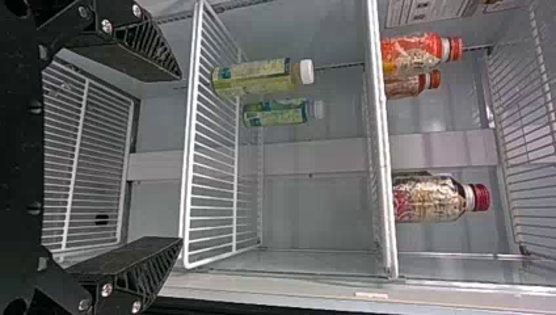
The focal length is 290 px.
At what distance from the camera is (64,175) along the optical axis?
27.51 inches

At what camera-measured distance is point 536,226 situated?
0.53m

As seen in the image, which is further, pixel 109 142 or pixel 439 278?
pixel 109 142

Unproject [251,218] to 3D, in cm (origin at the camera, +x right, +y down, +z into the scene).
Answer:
(-7.9, 15.7, 71.6)

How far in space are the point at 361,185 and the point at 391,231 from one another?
0.37 meters

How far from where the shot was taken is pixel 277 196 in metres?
0.75

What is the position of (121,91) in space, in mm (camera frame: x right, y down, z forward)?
(-498, -201, 874)

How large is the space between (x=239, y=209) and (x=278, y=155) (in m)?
0.18

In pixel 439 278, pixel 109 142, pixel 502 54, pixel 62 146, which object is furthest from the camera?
pixel 109 142

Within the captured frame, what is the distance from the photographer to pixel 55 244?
67.4cm

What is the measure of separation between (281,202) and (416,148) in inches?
13.97

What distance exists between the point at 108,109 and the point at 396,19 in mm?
796

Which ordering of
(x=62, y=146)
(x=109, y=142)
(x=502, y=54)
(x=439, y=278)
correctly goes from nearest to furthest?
1. (x=439, y=278)
2. (x=502, y=54)
3. (x=62, y=146)
4. (x=109, y=142)

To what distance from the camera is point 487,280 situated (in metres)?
0.35

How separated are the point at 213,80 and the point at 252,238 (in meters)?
0.39

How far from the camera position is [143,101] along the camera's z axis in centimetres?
94.0

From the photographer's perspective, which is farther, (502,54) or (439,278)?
(502,54)

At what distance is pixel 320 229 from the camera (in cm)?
70.2

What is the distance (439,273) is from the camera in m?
0.39

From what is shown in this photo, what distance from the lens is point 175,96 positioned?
0.91 metres

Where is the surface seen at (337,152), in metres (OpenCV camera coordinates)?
(0.140, -0.008, 0.722)

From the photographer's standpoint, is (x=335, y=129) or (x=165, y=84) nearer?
(x=335, y=129)

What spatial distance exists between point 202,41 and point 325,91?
372 millimetres
